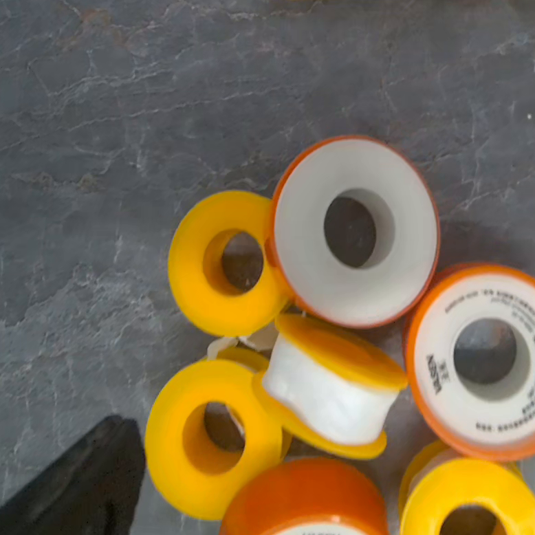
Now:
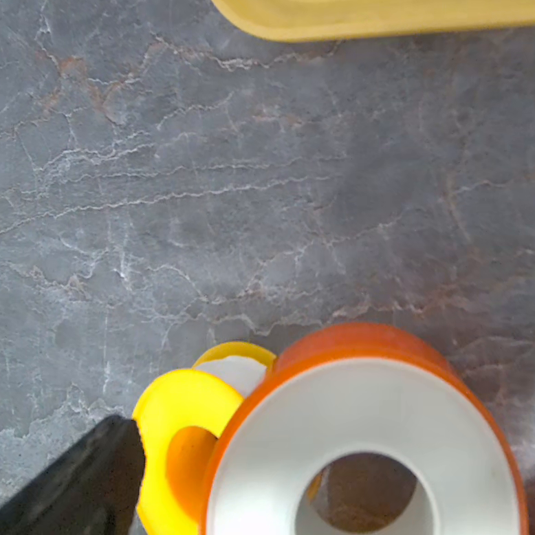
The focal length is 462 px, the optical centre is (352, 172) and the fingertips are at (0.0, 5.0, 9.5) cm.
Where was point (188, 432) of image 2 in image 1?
[228, 234]
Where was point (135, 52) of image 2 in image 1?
[157, 7]
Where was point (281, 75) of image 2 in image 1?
[275, 23]
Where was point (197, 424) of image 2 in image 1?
[230, 228]
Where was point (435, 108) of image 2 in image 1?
[374, 41]
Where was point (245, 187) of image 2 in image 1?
[248, 93]
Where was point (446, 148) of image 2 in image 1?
[381, 62]
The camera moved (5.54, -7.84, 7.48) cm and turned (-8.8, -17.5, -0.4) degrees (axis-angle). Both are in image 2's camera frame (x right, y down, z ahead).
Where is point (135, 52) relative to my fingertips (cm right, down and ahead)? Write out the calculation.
In image 1: (157, 7)
Lens distortion: small
Without the rotation = (157, 7) rotated by (8.8, 17.5, 0.4) degrees = (303, -63)
Parallax in x = 303 - 135 = 168 px
Pixels from centre = 303 - 352 = -49 px
Depth = (focal length * move right - pixels from centre * move ahead) / parallax = (462 * 5.54 - (-49) * 7.48) / 168 = (2559.48 - (-366.52)) / 168 = 2926 / 168 = 17.4 cm
Right of the camera ≈ -8.2 cm
Down from the camera ≈ -4.2 cm
From the fingertips = (right, down, depth) - fingertips = (-8.2, -4.2, 17.4) - (0.0, 5.0, 9.5) = (-8.2, -9.2, 7.9) cm
Between the fingers? no
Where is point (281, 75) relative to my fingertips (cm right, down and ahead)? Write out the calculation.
In image 1: (275, 23)
Lens distortion: small
Without the rotation = (275, 23) rotated by (8.8, 17.5, 0.4) degrees = (419, -60)
Parallax in x = 419 - 281 = 138 px
Pixels from centre = 419 - 352 = 67 px
Depth = (focal length * move right - pixels from centre * move ahead) / parallax = (462 * 5.54 - 67 * 7.48) / 138 = (2559.48 - 501.16) / 138 = 2058.32 / 138 = 14.9 cm
Right of the camera ≈ -2.3 cm
Down from the camera ≈ -2.9 cm
From the fingertips = (right, down, depth) - fingertips = (-2.3, -2.9, 14.9) - (0.0, 5.0, 9.5) = (-2.3, -7.9, 5.4) cm
Between the fingers? no
